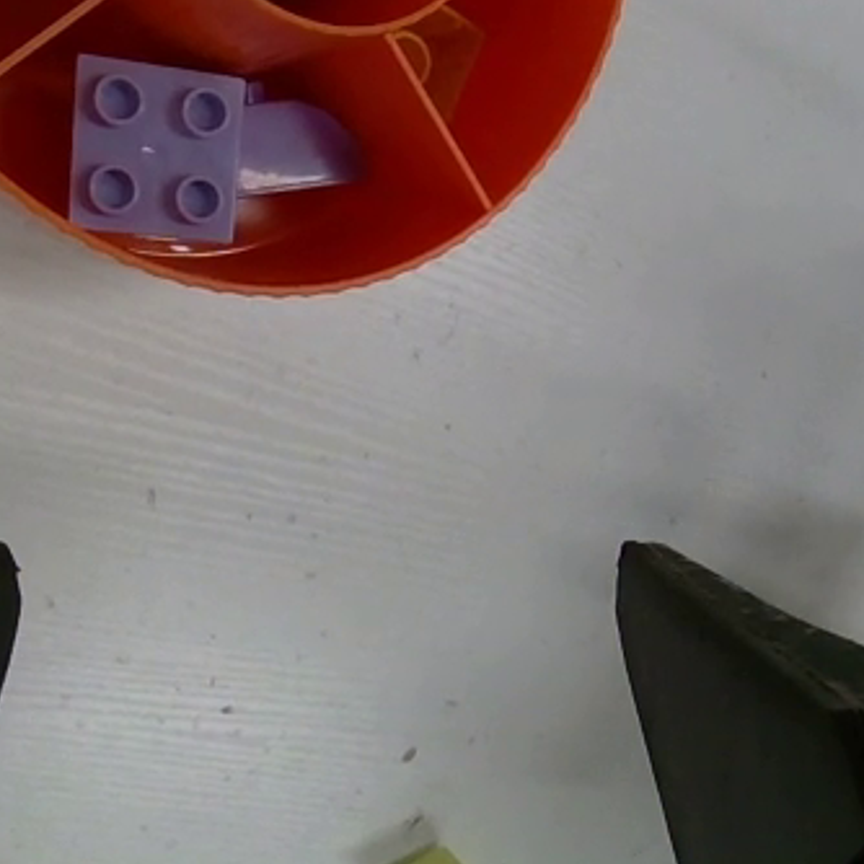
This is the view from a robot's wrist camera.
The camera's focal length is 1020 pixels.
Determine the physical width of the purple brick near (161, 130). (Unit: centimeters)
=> 3.1 centimeters
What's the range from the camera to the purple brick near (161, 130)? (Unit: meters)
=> 0.189 meters
